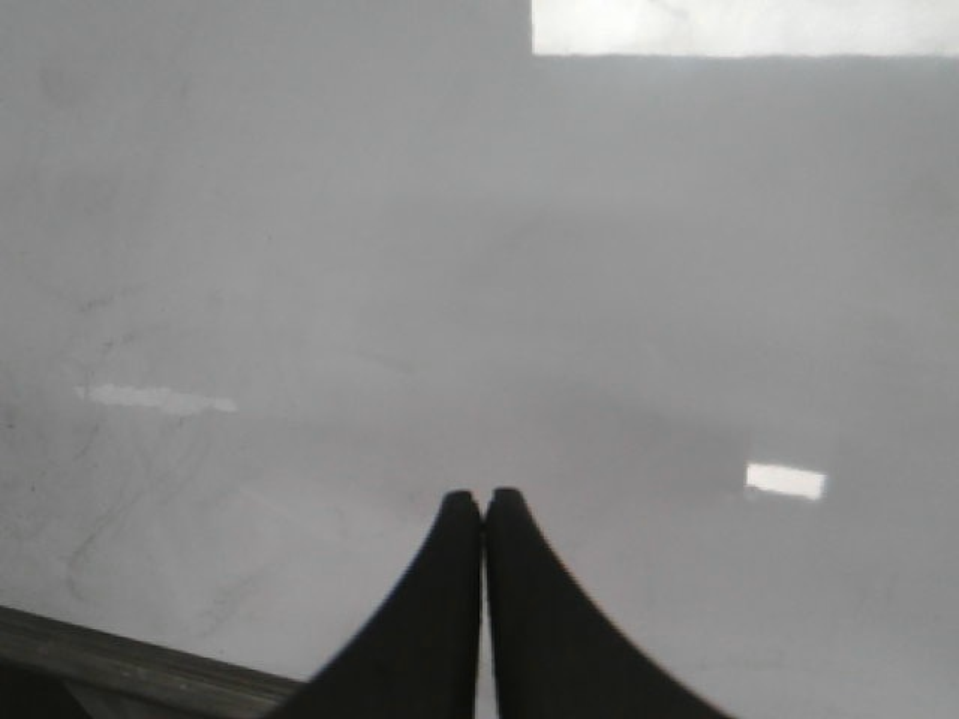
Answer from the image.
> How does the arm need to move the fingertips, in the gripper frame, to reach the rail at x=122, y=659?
From the current fingertip position, the rail at x=122, y=659 is reached by moving 13.9 cm left, 14.4 cm down and 12.9 cm forward.
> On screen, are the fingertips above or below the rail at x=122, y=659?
The fingertips appear above the rail at x=122, y=659 in the photo.
